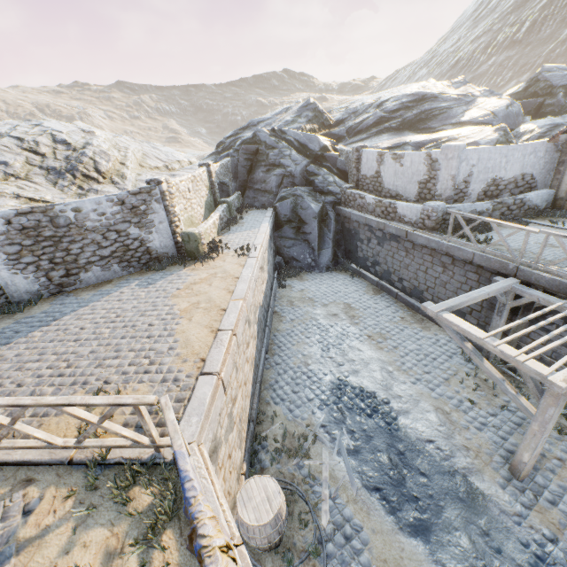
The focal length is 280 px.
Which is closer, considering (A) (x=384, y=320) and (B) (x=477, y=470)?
(B) (x=477, y=470)

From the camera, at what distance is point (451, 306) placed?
295 inches

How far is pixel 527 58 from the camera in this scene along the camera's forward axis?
229ft

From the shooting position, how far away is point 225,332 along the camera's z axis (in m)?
6.86

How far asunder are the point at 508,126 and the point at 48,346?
95.5 ft

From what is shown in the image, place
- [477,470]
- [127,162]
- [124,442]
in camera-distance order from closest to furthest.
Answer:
1. [124,442]
2. [477,470]
3. [127,162]

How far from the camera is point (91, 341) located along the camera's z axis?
729cm

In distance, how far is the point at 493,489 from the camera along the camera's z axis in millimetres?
6398

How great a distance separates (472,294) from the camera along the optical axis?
787 cm

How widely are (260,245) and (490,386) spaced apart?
30.9ft

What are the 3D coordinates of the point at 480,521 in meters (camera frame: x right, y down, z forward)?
(4.12, 4.97, 5.92)

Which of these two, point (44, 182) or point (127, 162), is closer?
point (44, 182)

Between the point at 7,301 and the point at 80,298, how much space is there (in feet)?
7.12

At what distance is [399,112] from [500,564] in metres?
27.1

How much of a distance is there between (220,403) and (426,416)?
6.10m

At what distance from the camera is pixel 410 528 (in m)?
5.93

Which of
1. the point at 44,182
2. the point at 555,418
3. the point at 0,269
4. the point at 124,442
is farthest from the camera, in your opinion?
the point at 44,182

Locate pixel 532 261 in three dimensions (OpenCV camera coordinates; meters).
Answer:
(7.58, -0.66, 8.62)

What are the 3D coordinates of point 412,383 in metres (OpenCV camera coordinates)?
(4.18, 3.23, 9.20)

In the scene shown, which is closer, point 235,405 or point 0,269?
point 235,405

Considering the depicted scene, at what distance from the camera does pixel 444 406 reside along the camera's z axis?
8.35 m

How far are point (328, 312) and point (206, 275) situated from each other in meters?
5.93

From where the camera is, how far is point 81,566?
3.32m
